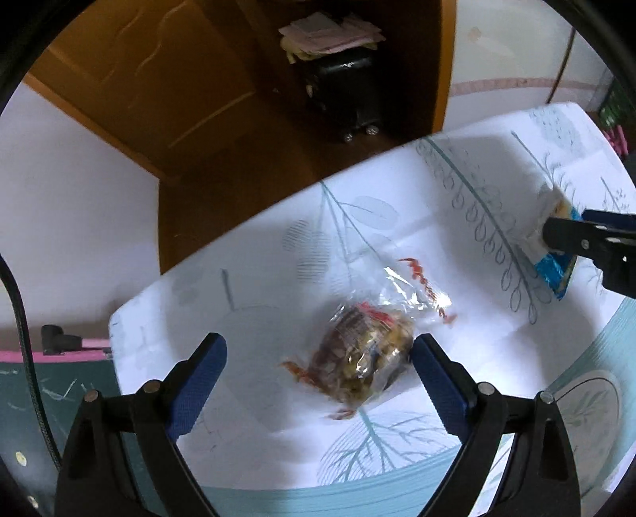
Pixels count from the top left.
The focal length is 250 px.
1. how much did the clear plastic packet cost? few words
Can't tell from a photo.
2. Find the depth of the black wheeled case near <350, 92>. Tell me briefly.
Somewhere near 66.9cm.
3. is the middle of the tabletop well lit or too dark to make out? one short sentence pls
It's well lit and easy to make out.
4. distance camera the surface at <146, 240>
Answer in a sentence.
Its depth is about 91.6cm.
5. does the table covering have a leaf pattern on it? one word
Yes
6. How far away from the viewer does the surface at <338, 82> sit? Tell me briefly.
Approximately 62.6cm.
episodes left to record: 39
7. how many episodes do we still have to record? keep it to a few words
39 episodes
